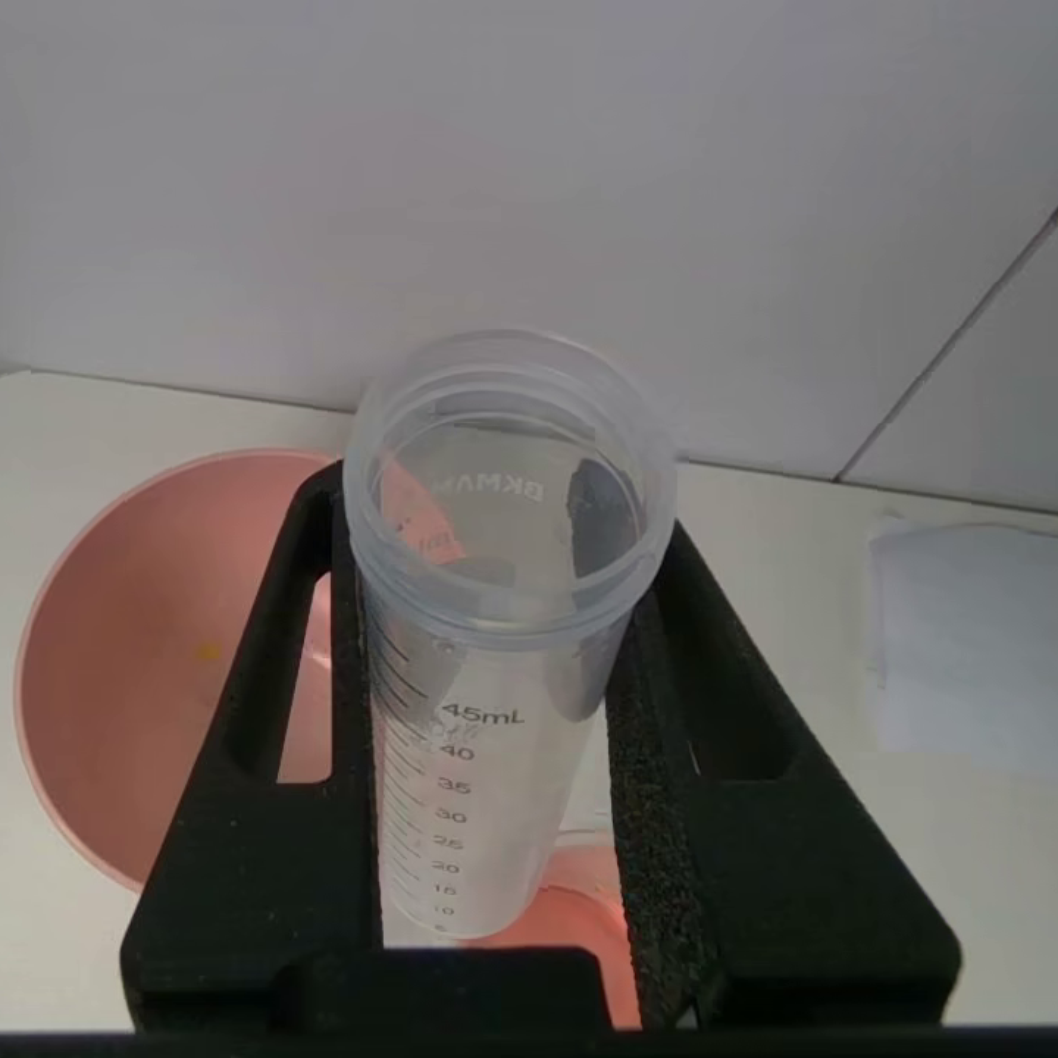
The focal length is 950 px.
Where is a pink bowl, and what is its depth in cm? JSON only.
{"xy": [143, 604], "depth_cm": 34.8}
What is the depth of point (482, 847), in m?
0.13
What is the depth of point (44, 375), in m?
0.43
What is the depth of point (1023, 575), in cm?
38.3
